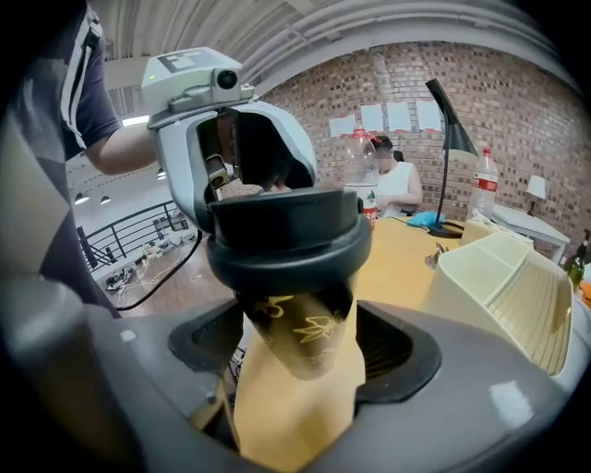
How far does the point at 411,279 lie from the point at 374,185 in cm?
22.6

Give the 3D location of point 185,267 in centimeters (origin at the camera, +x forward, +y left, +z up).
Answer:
(173.9, 172.9, -53.3)

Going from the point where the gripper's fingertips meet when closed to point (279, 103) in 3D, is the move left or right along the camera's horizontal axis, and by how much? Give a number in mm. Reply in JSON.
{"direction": "left", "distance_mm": 275}

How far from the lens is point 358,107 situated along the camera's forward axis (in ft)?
3.51

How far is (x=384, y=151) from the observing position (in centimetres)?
80.9

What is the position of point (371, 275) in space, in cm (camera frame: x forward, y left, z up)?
(27.0, -15.3, -9.2)

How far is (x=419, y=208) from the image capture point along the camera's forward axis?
1111mm

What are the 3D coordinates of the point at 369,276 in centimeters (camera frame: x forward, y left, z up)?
(26.9, -14.9, -9.4)

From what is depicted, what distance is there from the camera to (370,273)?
0.28 m

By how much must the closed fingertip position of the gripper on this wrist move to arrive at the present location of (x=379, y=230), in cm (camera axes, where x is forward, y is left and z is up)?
(35.1, -29.0, 5.9)

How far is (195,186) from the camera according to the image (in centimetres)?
6.2

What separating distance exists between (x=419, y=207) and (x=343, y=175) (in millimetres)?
880

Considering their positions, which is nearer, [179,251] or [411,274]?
[411,274]

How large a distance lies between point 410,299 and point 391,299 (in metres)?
0.04

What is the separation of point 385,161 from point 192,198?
3.767 feet

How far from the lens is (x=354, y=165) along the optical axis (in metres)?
0.30

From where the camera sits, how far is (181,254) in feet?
6.86

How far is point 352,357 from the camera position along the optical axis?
134mm

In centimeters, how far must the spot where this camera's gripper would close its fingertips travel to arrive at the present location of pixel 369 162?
32.6

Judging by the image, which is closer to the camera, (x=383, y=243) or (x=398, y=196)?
(x=383, y=243)

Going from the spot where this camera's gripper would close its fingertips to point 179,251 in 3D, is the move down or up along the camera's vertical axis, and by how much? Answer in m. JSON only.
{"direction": "down", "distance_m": 0.323}

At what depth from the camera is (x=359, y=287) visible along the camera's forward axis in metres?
0.25

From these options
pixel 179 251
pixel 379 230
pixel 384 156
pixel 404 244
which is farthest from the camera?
pixel 179 251

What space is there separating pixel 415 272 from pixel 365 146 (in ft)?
1.01

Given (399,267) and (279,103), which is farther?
(279,103)

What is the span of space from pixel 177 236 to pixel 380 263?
3.70 meters

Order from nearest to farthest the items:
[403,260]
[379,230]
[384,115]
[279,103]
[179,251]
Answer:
[403,260] → [379,230] → [384,115] → [279,103] → [179,251]
